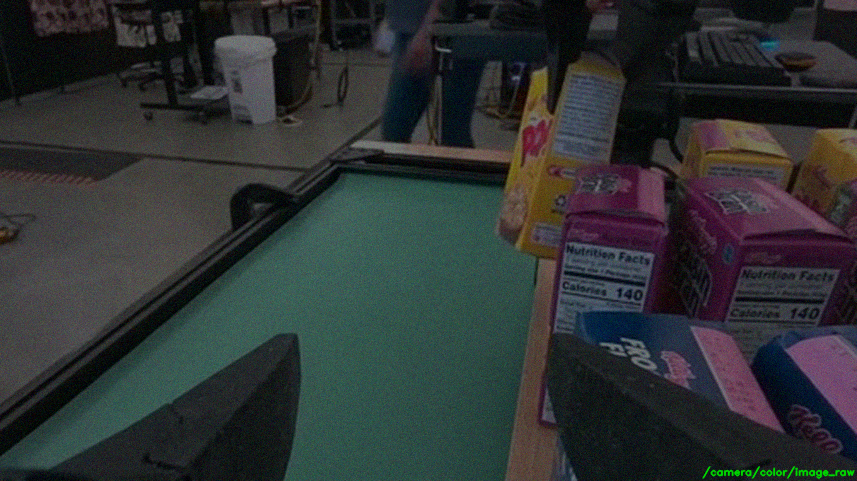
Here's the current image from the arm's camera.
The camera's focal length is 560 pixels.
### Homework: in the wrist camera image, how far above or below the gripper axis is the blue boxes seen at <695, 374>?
down: 21 millimetres

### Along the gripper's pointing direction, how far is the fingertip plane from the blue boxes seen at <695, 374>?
roughly 27 millimetres

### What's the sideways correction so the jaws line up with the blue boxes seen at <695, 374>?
right: 73 millimetres

